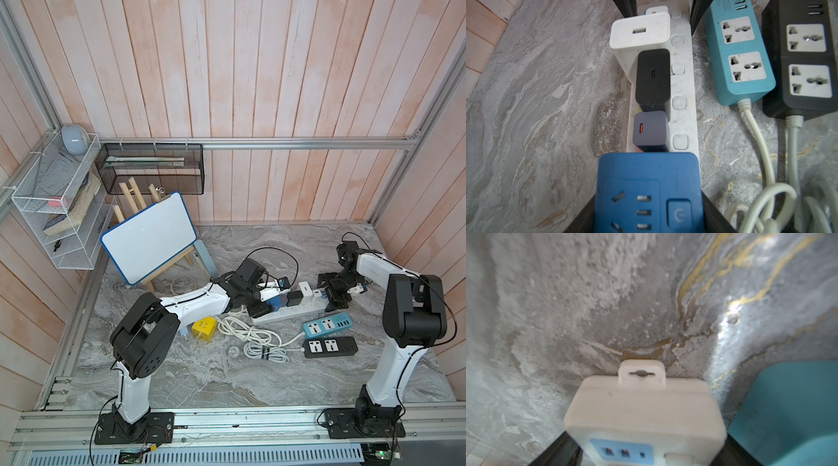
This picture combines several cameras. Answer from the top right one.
Relative to the camera, the long white power strip near (684, 86) sits at a depth of 147mm.
In the real scene, the black charger near (652, 75) and the teal power strip near (739, 56) are separated by 116mm, point to point.
The z-distance from the camera to the black charger near (652, 75) is 115mm.
Relative to the camera, the white USB charger near (640, 30) sits at a depth of 126mm.
Measured from the camera, point (602, 89) is 215mm away.
